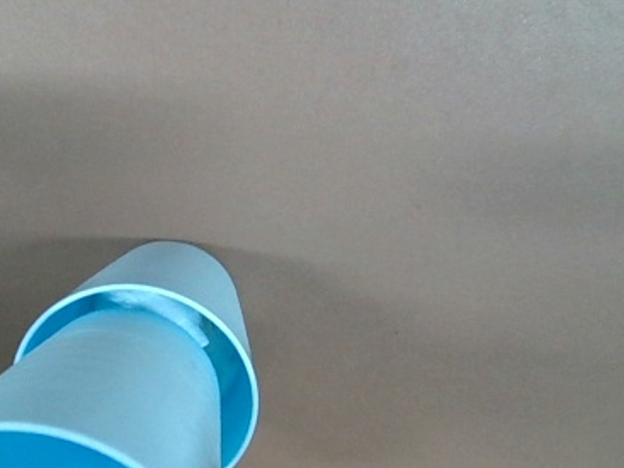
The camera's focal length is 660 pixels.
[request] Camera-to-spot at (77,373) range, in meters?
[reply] 0.146 m
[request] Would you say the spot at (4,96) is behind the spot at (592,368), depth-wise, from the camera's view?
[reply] No
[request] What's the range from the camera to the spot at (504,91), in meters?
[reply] 0.257 m
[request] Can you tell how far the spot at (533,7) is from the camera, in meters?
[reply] 0.249 m
